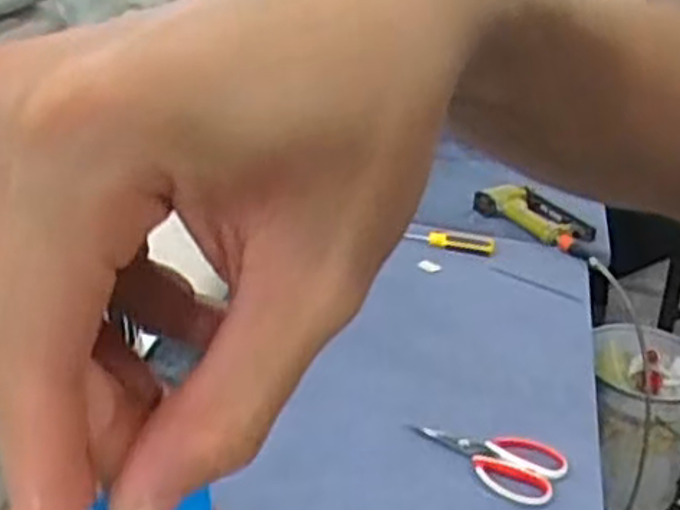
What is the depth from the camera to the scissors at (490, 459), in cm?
104.8
